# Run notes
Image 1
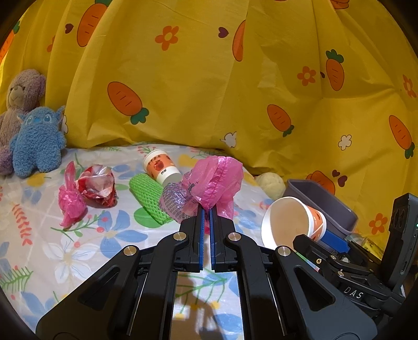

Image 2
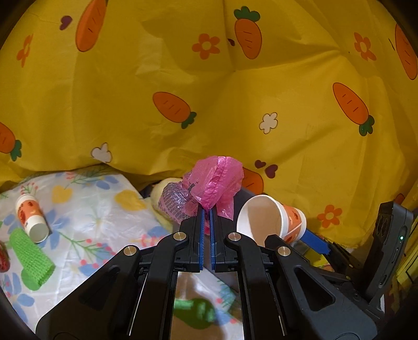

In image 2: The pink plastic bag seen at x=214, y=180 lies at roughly 112mm from the camera.
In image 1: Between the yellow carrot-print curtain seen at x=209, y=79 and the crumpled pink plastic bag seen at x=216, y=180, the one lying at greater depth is the yellow carrot-print curtain.
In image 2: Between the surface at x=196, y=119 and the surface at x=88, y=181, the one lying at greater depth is the surface at x=196, y=119.
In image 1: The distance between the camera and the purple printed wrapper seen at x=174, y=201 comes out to 141mm.
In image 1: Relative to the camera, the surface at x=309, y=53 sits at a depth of 372mm.
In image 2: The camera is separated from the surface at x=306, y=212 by 418mm.
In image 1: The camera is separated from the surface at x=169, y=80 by 387mm.
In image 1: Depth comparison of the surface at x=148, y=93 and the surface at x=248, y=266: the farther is the surface at x=148, y=93.
